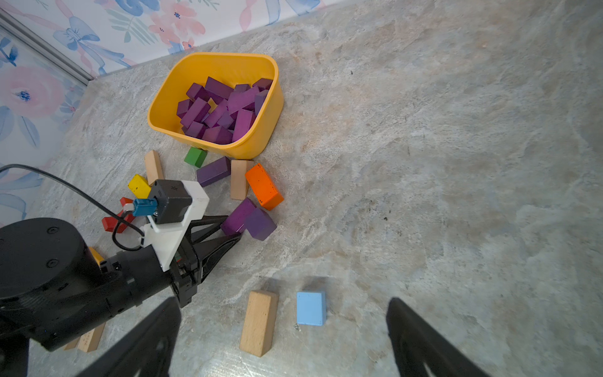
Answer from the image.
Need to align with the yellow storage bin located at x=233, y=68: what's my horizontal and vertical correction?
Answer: 10.8 centimetres to the left, 9.8 centimetres up
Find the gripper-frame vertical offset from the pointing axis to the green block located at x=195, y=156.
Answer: 4.4 centimetres down
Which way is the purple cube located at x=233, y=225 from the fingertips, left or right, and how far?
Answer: 8.9 centimetres to the left
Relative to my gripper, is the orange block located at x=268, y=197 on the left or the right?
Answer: Left
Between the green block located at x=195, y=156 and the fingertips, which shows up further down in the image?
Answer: The fingertips
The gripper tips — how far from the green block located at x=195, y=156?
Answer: About 37.9 centimetres
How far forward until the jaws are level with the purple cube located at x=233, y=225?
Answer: About 21.2 centimetres
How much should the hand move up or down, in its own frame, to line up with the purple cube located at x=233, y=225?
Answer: 11.1 centimetres down
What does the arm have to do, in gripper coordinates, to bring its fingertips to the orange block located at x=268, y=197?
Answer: 3.1 centimetres to the left, 6.6 centimetres down, 21.8 centimetres forward
